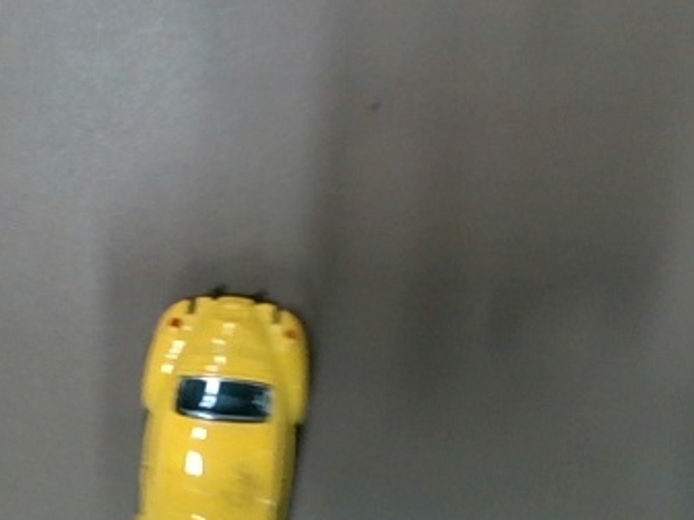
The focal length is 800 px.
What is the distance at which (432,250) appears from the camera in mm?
238

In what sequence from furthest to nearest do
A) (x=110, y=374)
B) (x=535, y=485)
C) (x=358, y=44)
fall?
(x=535, y=485), (x=110, y=374), (x=358, y=44)

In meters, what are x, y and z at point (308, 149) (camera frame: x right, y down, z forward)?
(-0.011, -0.031, 0.227)

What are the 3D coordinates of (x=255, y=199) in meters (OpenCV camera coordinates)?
(-0.027, -0.018, 0.230)

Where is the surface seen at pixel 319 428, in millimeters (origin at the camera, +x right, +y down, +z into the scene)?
(-9, 52, 251)

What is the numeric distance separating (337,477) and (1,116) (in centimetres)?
14.9

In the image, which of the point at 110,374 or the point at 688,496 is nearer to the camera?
the point at 110,374

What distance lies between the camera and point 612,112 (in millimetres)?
231

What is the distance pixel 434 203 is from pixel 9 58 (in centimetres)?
12.6

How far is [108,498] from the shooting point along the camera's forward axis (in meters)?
0.252

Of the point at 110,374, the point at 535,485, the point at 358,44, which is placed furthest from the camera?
the point at 535,485

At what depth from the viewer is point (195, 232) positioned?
0.757ft

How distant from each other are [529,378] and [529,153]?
7.0cm

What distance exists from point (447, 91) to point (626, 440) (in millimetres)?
125

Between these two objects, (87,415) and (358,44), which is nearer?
(358,44)

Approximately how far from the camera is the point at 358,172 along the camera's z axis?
23.0cm

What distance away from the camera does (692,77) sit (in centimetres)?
23.0

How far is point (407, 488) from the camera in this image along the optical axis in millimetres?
258

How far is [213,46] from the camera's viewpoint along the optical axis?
217mm

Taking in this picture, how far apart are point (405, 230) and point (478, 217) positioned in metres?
0.021

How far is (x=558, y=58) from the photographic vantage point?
226 millimetres

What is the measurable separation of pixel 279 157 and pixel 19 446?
0.122m

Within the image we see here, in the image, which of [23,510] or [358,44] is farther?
[23,510]
